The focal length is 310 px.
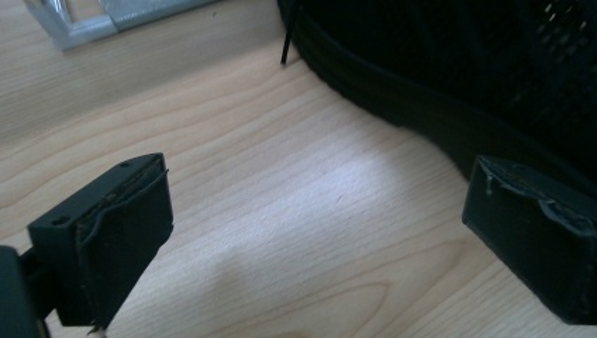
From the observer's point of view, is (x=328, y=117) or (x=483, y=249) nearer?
(x=483, y=249)

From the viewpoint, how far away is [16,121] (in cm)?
16.3

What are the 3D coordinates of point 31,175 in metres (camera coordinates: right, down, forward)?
(-0.132, 0.003, 0.149)

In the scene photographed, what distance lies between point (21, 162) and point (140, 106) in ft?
0.20

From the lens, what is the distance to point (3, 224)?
0.14 m

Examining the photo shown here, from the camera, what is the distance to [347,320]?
0.400ft

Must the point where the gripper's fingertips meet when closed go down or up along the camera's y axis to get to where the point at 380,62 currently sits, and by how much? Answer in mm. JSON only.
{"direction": "up", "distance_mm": 52}

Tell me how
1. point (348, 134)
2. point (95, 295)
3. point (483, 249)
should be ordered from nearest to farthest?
point (95, 295) → point (483, 249) → point (348, 134)

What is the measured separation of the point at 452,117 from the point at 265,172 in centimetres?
8.9

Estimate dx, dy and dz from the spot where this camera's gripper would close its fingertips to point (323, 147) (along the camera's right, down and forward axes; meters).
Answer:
(0.003, -0.013, 0.046)

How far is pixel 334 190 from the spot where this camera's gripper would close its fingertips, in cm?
3.7

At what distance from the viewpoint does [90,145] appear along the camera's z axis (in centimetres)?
15.7

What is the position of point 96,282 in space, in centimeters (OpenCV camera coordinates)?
(-4.1, 2.3, 6.2)

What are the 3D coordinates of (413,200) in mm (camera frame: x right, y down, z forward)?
(54, 15, 145)

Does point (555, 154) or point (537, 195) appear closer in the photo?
point (537, 195)

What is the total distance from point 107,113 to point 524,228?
189mm

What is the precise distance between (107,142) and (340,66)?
0.418 feet

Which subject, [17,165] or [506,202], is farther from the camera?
[17,165]

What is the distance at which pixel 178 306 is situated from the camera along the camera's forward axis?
12.4cm

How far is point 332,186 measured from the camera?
0.15 meters

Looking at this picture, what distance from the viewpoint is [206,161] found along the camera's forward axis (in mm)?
153

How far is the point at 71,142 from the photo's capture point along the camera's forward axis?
0.16 meters

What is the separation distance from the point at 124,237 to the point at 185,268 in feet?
0.22

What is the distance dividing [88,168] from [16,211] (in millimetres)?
35

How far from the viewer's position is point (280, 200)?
0.14 m

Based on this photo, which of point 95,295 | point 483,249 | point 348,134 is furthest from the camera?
point 348,134

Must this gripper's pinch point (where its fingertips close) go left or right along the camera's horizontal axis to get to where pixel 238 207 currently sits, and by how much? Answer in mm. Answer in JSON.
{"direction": "left", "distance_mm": 38}
